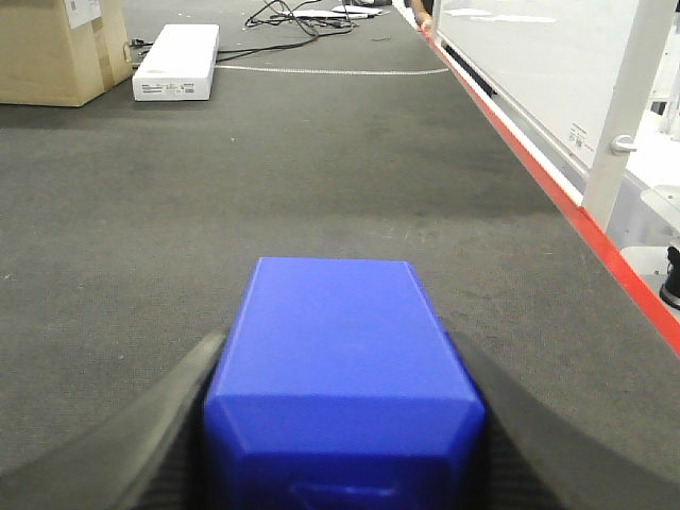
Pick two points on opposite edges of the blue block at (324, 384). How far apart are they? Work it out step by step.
True span ≈ 4.5 cm
Edges: (211, 384), (471, 384)
Span in pixels = 471 - 211 = 260 px
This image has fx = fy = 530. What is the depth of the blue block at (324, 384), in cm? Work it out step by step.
Depth = focal length × true span / span in pixels = 530 × 4.5 / 260 = 9.2 cm
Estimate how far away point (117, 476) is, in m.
0.07
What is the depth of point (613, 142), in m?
0.63
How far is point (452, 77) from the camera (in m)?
1.25
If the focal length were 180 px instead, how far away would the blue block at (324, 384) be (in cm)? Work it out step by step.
Depth = focal length × true span / span in pixels = 180 × 4.5 / 260 = 3.1 cm
